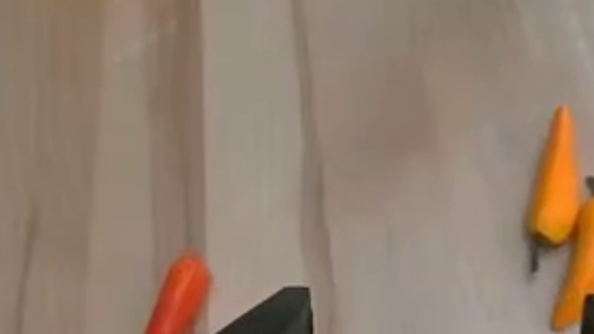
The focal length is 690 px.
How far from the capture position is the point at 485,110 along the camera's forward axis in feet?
0.905

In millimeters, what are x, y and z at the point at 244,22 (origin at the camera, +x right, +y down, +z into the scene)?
(-22, -65, 321)

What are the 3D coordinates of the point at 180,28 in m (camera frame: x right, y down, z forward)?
(-0.051, -0.063, 0.326)

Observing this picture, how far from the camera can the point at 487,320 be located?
234 millimetres

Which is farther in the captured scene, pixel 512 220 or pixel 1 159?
pixel 1 159

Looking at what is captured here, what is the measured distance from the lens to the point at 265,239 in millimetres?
266

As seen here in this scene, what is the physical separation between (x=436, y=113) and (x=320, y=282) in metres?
0.085

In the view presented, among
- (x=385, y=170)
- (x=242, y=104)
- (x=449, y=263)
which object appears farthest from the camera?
(x=242, y=104)

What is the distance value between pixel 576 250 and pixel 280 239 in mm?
110

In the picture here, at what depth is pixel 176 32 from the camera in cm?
32.5

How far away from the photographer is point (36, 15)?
1.133 ft

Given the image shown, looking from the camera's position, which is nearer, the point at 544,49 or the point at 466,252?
the point at 466,252

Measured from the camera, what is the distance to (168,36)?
12.78 inches

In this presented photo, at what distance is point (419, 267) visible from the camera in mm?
248

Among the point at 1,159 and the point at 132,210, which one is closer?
the point at 132,210

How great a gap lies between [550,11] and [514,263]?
4.75 inches

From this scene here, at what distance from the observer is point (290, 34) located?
313 mm

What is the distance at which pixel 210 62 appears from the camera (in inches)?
12.34

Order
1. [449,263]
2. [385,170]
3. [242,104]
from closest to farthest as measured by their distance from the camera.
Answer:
[449,263] < [385,170] < [242,104]

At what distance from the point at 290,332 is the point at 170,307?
6.63 inches

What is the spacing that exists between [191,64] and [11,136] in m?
0.082

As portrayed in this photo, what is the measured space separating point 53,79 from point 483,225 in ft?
0.658

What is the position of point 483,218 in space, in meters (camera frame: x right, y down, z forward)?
(0.071, 0.020, 0.253)
